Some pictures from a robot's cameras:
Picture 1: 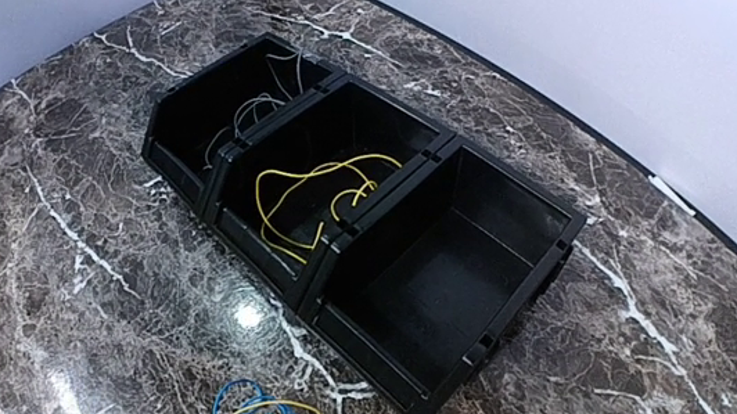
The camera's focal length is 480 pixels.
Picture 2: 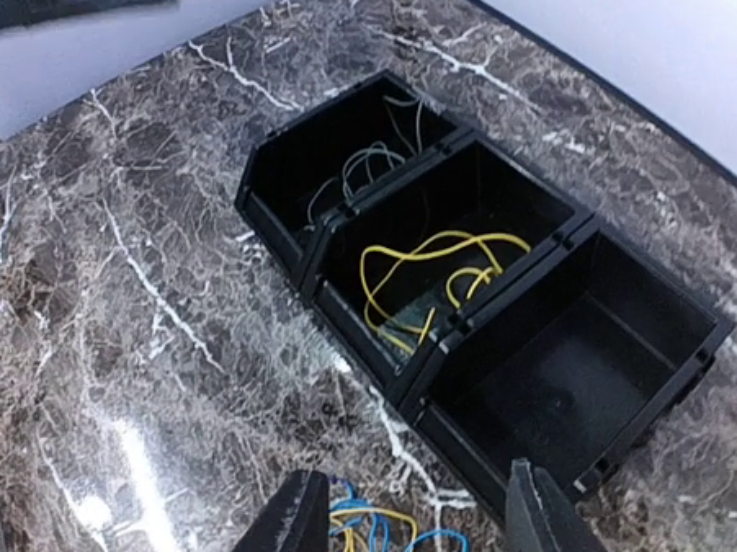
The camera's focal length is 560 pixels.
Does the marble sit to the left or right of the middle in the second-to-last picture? left
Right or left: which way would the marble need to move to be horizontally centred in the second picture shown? right
